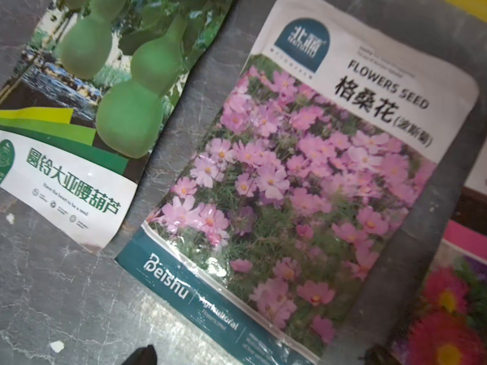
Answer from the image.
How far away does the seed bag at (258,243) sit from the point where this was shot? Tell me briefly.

The camera is separated from the seed bag at (258,243) by 14.0cm.

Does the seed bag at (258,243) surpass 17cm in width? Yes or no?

no

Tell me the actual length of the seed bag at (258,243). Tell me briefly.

The estimated length of the seed bag at (258,243) is 16.8cm.

